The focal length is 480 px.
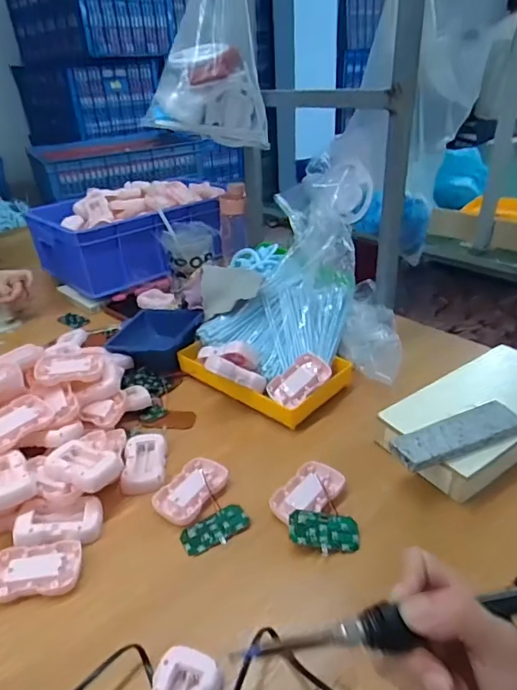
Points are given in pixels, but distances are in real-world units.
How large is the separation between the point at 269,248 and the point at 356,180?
0.219 meters

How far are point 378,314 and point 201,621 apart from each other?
548mm

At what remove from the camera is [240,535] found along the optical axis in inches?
20.41

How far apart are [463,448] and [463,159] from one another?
4.030 ft

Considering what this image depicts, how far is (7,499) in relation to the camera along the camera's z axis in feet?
1.682

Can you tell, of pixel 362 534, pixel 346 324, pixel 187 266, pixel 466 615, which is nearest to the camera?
pixel 466 615

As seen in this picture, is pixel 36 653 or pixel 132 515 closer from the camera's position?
pixel 36 653

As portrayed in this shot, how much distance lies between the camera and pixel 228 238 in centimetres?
107.0

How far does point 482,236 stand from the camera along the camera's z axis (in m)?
1.182

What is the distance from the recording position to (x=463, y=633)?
239 mm

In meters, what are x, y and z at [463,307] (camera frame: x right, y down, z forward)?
(0.724, -0.134, 1.682)

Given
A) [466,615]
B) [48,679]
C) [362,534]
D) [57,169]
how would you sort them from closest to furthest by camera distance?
[466,615]
[48,679]
[362,534]
[57,169]

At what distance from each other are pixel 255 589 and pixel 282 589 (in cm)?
2.6

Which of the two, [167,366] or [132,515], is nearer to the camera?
[132,515]

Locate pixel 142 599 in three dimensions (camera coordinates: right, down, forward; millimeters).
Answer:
(-112, 246, 471)

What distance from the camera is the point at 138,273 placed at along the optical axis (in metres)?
1.025

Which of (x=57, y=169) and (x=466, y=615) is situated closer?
(x=466, y=615)

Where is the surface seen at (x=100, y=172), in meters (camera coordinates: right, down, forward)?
(-0.776, -0.847, 2.378)

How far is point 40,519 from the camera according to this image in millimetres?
528

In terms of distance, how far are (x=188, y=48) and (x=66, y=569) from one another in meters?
0.776

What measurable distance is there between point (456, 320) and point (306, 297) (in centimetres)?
116.4

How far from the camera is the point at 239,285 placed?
79.9 centimetres

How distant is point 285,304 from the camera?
77.0 cm
